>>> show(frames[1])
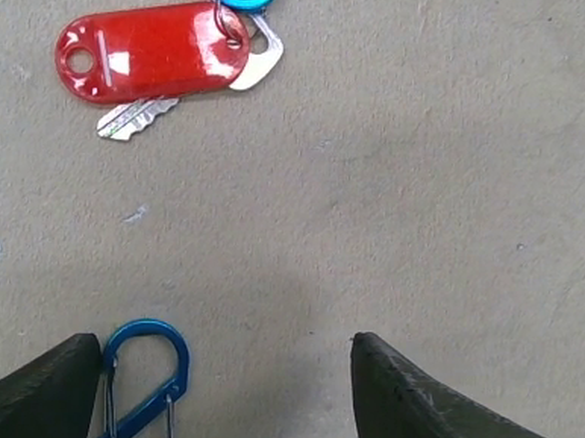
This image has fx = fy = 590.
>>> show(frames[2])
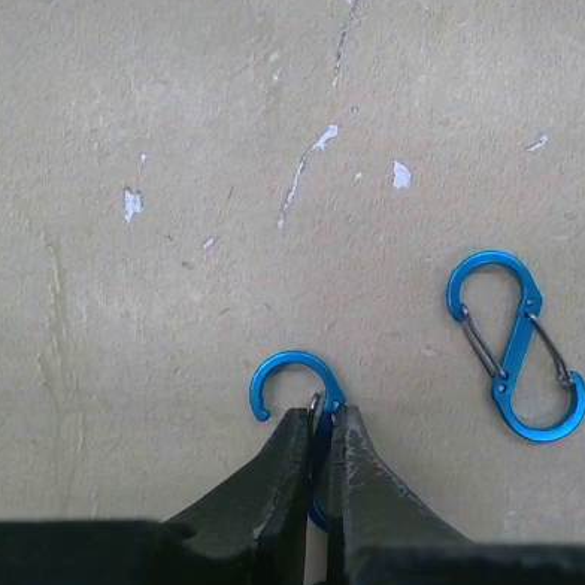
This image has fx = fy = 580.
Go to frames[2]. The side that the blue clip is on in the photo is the right.
